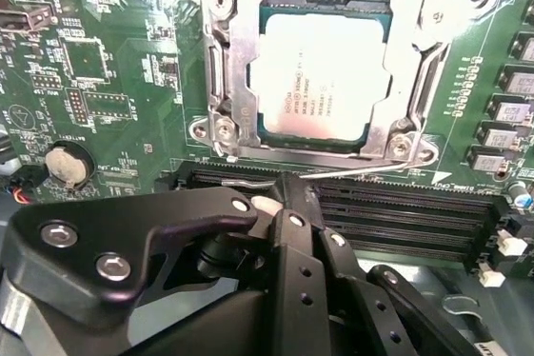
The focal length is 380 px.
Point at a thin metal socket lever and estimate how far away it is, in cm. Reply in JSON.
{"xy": [365, 169], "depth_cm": 16.1}
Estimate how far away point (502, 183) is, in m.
0.16
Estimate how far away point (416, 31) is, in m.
0.12
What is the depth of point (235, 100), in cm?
14.5
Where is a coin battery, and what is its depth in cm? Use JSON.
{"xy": [67, 166], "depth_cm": 18.0}
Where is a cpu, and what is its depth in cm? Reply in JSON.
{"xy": [321, 79], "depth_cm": 13.4}
